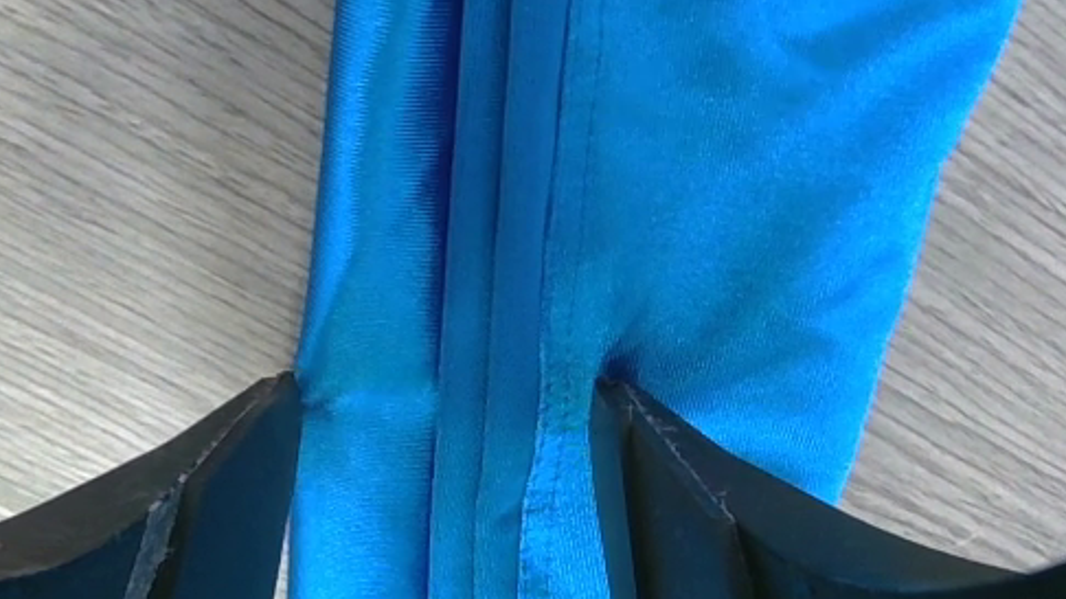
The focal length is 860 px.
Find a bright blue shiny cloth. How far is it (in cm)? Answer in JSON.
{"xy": [672, 27], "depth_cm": 12.2}
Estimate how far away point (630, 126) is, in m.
0.13
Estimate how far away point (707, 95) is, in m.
0.13
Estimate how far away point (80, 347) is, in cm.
15.3
